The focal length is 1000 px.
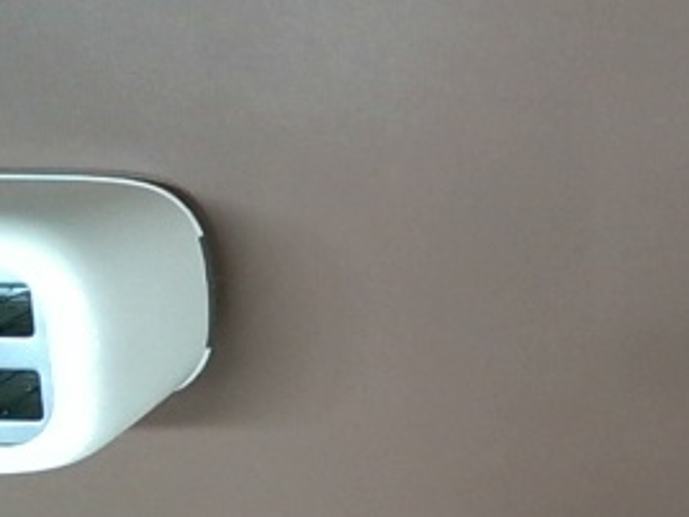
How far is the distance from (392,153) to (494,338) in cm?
13.1

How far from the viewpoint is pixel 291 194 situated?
0.631m

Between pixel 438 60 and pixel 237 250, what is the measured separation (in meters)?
0.172

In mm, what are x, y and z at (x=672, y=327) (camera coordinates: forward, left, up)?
(597, -203, -43)

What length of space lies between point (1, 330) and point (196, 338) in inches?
4.94

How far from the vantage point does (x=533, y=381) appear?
2.040ft

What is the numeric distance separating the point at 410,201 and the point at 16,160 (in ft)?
0.797

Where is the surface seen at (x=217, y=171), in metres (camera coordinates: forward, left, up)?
(0.638, 0.075, 0.053)

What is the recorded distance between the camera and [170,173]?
0.644 meters

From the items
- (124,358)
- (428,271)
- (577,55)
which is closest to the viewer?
(124,358)

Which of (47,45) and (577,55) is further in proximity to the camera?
(47,45)

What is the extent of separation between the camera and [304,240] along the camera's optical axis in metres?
0.635

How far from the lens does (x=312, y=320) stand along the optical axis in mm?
644

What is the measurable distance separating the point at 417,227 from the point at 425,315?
5.5 centimetres

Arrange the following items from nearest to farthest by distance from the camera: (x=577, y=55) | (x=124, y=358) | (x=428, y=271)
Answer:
(x=124, y=358) → (x=577, y=55) → (x=428, y=271)

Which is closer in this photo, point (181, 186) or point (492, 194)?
point (492, 194)

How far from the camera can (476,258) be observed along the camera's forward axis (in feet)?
2.017

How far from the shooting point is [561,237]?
601 millimetres

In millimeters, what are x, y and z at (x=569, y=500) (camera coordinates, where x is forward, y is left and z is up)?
(632, -146, -158)

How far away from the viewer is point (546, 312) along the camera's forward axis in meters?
0.612

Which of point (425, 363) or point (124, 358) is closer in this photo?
point (124, 358)

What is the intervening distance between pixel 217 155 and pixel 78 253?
0.501 feet

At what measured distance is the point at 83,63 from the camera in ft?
2.105
